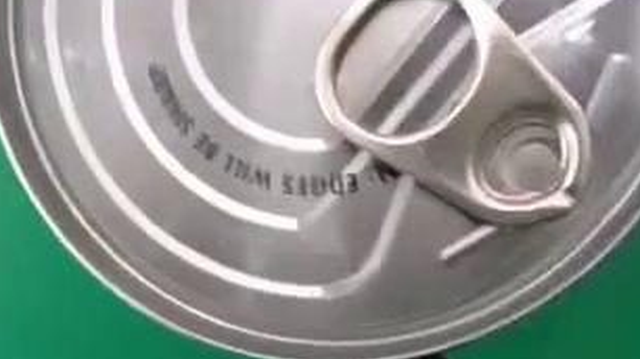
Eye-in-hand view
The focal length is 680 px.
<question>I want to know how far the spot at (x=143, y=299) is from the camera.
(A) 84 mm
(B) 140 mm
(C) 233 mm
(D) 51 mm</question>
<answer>(A)</answer>
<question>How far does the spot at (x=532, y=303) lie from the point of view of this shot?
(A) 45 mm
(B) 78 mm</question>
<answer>(B)</answer>
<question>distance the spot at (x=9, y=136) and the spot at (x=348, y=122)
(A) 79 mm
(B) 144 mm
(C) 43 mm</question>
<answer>(C)</answer>
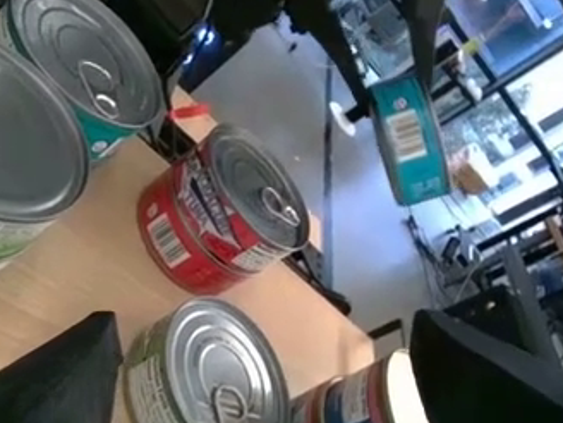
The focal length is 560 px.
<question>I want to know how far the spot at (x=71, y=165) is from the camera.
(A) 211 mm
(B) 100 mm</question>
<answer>(A)</answer>
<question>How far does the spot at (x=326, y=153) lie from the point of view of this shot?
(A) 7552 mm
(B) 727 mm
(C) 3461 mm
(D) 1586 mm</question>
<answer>(C)</answer>
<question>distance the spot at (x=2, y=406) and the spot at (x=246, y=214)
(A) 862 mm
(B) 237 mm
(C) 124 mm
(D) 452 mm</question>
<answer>(B)</answer>
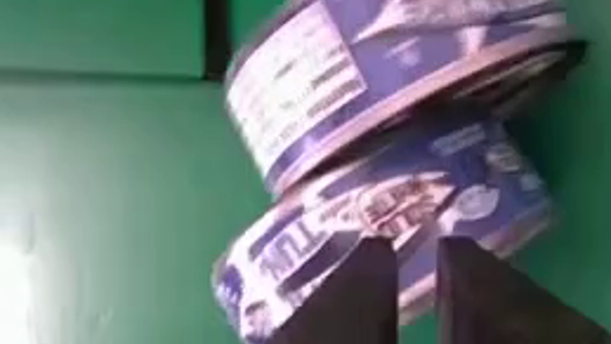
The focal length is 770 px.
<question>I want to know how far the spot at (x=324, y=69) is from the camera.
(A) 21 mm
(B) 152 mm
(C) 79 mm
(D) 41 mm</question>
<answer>(B)</answer>
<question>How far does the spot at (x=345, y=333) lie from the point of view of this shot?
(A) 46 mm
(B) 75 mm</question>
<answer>(B)</answer>
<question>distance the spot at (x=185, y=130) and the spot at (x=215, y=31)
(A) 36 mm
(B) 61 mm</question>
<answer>(A)</answer>
